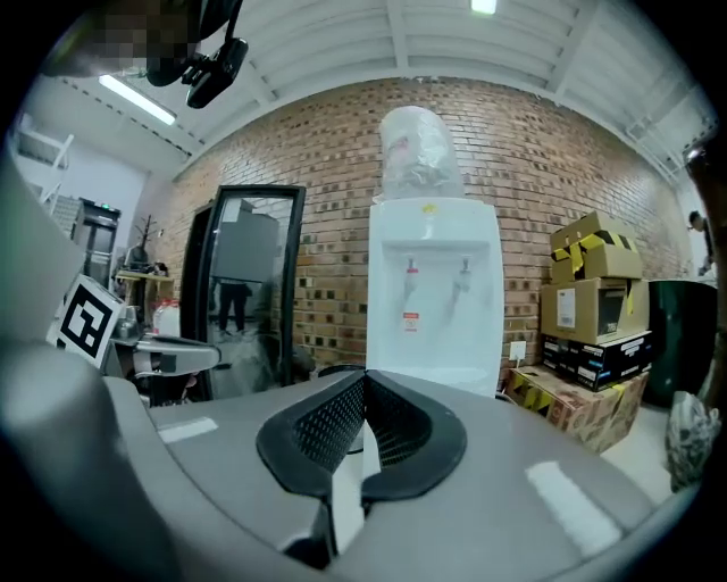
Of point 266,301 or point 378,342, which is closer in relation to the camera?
point 378,342

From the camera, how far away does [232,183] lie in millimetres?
1158

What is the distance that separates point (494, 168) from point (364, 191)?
742 mm

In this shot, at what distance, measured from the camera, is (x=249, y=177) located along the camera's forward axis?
1.103m

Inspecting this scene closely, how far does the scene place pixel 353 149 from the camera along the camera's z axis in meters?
0.889

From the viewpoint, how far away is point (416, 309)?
372mm

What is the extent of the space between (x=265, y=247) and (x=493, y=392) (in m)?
0.827

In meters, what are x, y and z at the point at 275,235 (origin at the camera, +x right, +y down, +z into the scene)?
(-0.342, -0.197, 0.594)

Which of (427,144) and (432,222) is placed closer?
(432,222)

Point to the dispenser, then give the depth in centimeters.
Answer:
(432, 300), 36.6 centimeters

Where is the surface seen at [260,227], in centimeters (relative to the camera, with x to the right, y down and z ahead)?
(-40.9, -23.3, 58.9)

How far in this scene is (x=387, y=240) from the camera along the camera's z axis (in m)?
0.363

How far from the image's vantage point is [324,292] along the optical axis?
33.37 inches

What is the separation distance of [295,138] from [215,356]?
5.100 ft

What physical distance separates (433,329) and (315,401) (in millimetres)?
342

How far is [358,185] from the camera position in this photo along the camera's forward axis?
0.856 meters

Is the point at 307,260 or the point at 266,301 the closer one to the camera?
the point at 266,301

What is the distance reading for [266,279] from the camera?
23.12 inches
